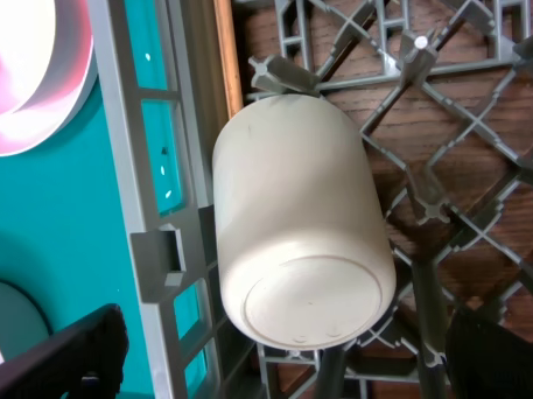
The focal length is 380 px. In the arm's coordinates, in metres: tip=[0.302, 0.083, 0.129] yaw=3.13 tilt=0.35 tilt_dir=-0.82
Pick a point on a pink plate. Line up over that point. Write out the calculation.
Pink plate: pixel (1, 135)
Where the gripper would land: (301, 291)
Gap right in the image ≈ -0.237 m
Gap up in the image ≈ 0.039 m
Image right, in the arm's axes = (cos(yaw), sin(yaw)) = (cos(3.13), sin(3.13)) = (-1.000, 0.012)
Image up, in the arm's axes = (-sin(yaw), cos(yaw)) = (-0.012, -1.000)
Move = gap right × image right + gap up × image up = -0.237 × (-1.000, 0.012) + 0.039 × (-0.012, -1.000) = (0.237, -0.042) m
New position = tip + move = (0.302, 0.083) + (0.237, -0.042) = (0.539, 0.041) m
Distance to move = √(0.237² + (-0.042)²) = 0.241 m
Lined up before moving (within 0.02 m)? 0.241 ≥ 0.02, so no
